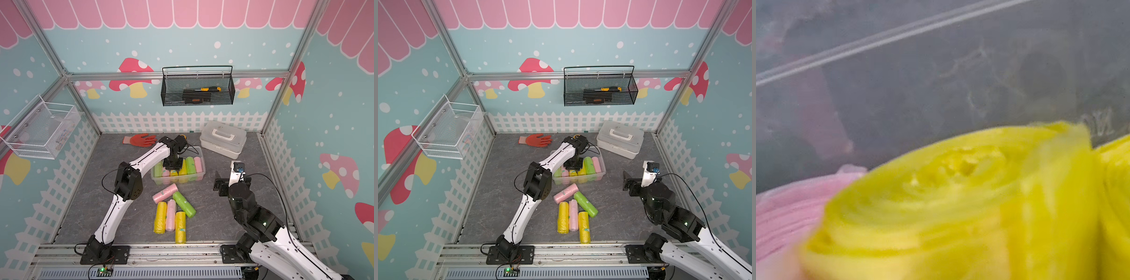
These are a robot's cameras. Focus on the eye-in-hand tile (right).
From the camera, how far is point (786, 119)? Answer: Looks like 10.5 cm.
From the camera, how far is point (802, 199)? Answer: Looks like 9.6 cm.
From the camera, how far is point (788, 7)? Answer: Looks like 9.7 cm.
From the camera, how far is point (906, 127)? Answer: Looks like 9.8 cm.
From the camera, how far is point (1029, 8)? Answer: Looks like 8.4 cm.
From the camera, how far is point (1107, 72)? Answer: Looks like 8.2 cm.
